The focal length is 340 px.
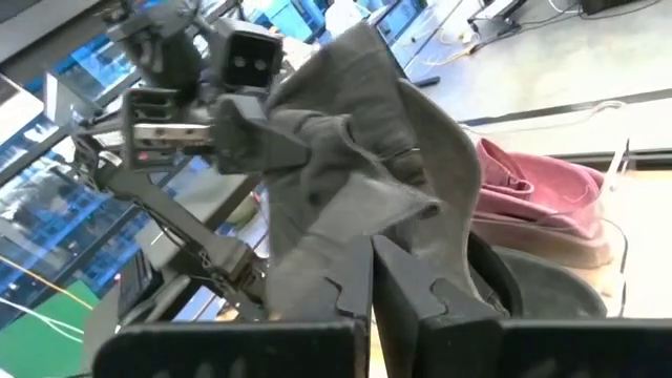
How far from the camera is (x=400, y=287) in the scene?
72 millimetres

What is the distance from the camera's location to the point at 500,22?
10.832 ft

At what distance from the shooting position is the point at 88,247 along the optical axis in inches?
130.14

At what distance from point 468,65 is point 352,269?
356.0 centimetres

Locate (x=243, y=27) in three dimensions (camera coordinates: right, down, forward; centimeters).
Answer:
(-7.7, -12.8, 26.6)

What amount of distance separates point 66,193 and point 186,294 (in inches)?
123.90

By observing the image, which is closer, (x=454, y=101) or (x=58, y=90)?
(x=58, y=90)

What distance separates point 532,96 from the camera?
7.364 ft

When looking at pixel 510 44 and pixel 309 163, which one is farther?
pixel 510 44

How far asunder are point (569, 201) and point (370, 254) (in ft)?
1.413

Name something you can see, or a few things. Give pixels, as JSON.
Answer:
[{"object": "pink hat", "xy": [541, 200]}]

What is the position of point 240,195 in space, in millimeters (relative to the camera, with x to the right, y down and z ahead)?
(-312, 20, 1064)

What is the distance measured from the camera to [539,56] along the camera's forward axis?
2562 millimetres

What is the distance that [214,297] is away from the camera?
947 mm

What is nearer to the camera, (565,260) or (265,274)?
(565,260)

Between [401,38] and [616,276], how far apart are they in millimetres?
4666

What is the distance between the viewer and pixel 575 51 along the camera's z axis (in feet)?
7.598

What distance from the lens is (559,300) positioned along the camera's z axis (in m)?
0.356
